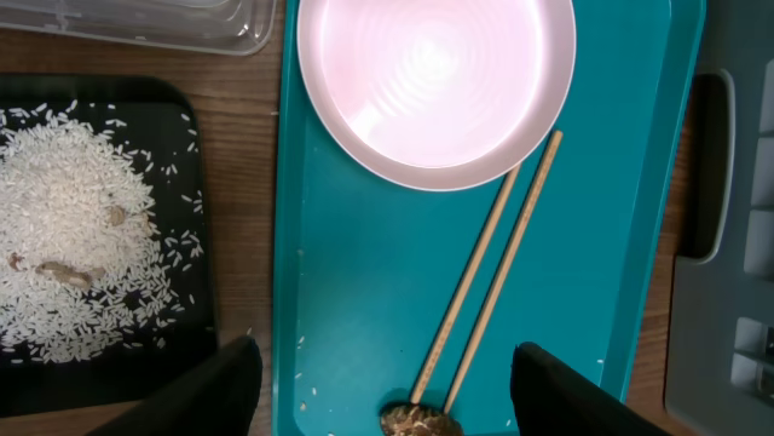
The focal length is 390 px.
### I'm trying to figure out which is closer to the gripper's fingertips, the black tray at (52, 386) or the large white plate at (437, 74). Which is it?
the large white plate

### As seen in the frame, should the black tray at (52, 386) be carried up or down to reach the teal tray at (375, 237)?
up

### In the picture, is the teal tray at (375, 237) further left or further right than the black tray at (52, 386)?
right

